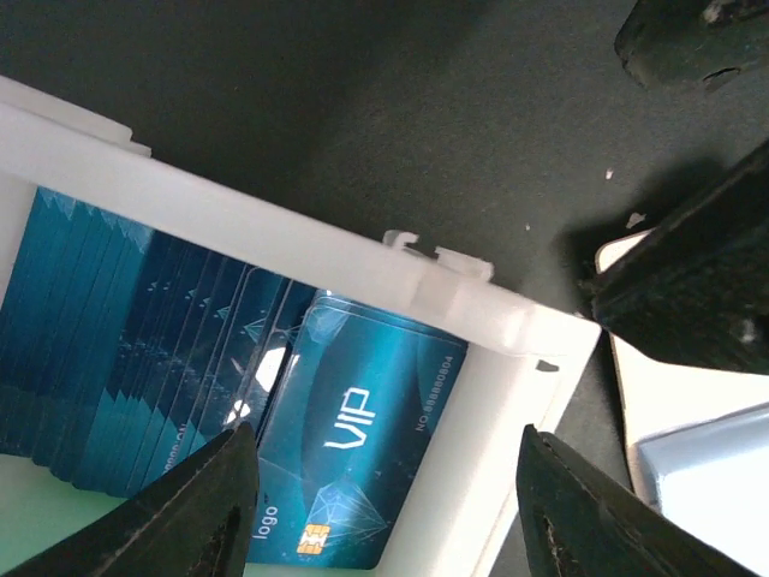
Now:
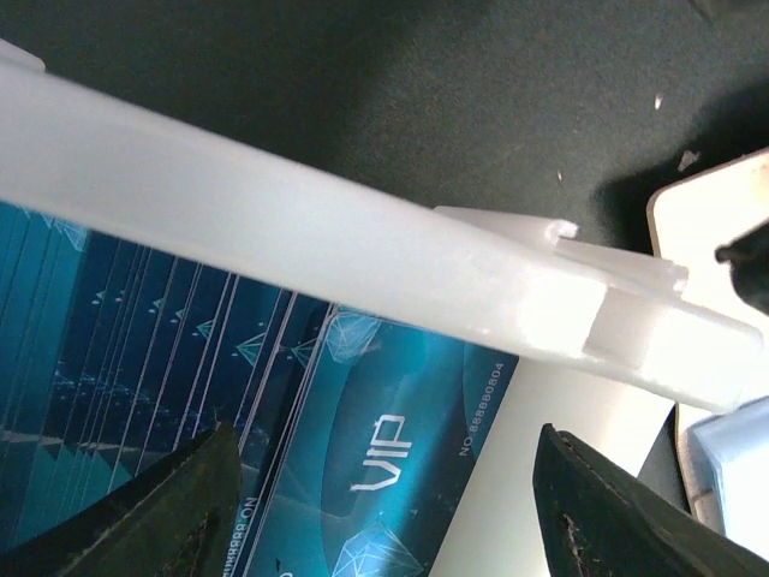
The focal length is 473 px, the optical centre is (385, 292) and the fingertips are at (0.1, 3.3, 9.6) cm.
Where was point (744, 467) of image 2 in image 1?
[681, 480]
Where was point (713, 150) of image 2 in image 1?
[656, 213]
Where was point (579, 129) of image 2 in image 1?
[544, 192]
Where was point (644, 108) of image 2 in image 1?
[597, 178]
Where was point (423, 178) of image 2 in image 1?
[419, 224]
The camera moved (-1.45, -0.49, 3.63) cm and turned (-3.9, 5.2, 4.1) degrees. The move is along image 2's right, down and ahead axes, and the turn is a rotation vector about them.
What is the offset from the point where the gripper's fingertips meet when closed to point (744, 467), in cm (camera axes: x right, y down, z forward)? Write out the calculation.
In image 1: (681, 480)
Lens distortion: small
Without the rotation = (681, 480) rotated by (3.9, -5.2, -4.1) degrees = (629, 417)
Disparity in x = 629 - 744 = -115 px
Pixels from centre = 629 - 385 = 244 px
Depth = (focal length * move right - pixels from centre * move ahead) / disparity = (473 * (-1.45) - 244 * 3.63) / (-115) = (-685.85 - 885.72) / (-115) = -1571.57 / (-115) = 13.7 cm
Right of the camera: about 10.6 cm
Down from the camera: about 5.1 cm
Offset = (right, down, depth) - fingertips = (10.6, 5.1, 13.7) - (0.1, 3.3, 9.6) = (10.5, 1.8, 4.1) cm
Is that point where the fingertips would close? no
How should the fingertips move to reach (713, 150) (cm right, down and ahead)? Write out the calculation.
In image 1: (656, 213)
Lens distortion: small
Without the rotation = (656, 213) rotated by (3.9, -5.2, -4.1) degrees = (598, 167)
Disparity in x = 598 - 713 = -115 px
Pixels from centre = 598 - 385 = 213 px
Depth = (focal length * move right - pixels from centre * move ahead) / disparity = (473 * (-1.45) - 213 * 3.63) / (-115) = (-685.85 - 773.19) / (-115) = -1459.04 / (-115) = 12.7 cm
Right of the camera = (x - centre x) * depth / focal length = (713 - 385) * 12.7 / 473 = 8.8 cm
Down from the camera = (y - centre y) * depth / focal length = (150 - 292) * 12.7 / 473 = -3.8 cm
Offset = (right, down, depth) - fingertips = (8.8, -3.8, 12.7) - (0.1, 3.3, 9.6) = (8.7, -7.1, 3.1) cm
Is that point where the fingertips would close? no
